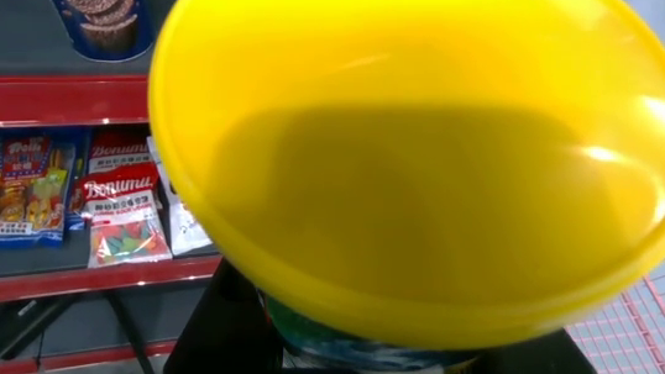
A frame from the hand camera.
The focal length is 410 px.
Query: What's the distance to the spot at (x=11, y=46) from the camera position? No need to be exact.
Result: 32 cm
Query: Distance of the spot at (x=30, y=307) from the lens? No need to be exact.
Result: 91 cm
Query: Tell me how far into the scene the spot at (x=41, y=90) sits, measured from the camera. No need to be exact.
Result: 33 cm
